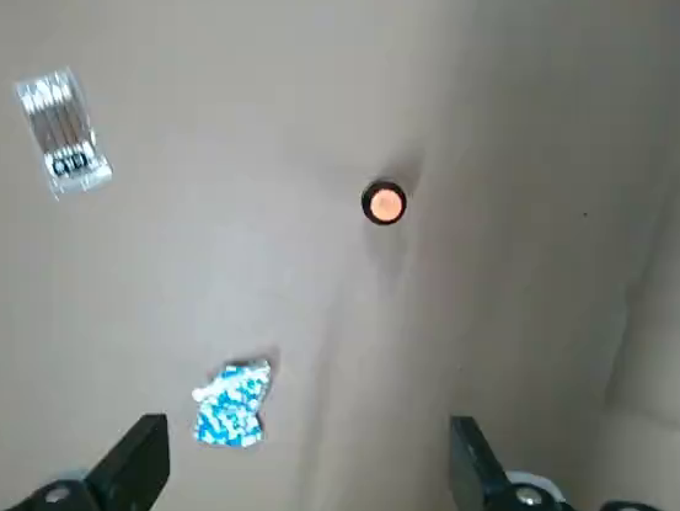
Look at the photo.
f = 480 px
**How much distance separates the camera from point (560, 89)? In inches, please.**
20.7 inches

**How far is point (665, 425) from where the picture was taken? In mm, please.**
587 millimeters

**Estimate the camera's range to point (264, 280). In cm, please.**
56.6 centimeters

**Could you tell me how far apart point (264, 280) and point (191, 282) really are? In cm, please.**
8.9 centimeters

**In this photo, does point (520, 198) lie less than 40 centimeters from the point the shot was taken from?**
Nope

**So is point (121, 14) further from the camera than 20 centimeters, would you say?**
Yep

